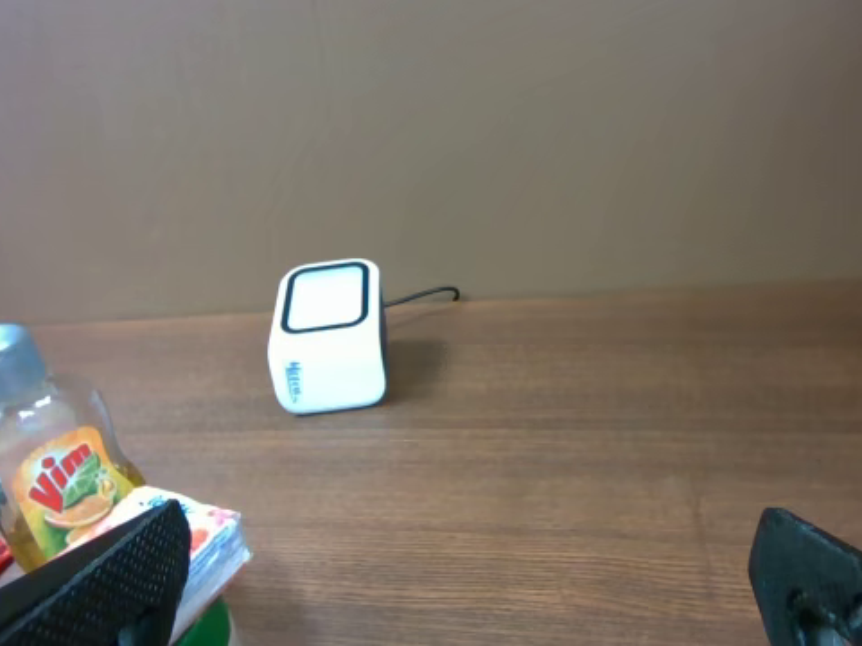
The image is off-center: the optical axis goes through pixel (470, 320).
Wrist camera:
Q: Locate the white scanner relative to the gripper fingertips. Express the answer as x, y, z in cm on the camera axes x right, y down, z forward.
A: [-11.2, -2.2, 35.9]
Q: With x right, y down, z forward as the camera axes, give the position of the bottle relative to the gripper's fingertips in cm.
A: [-19.9, 3.9, 18.2]
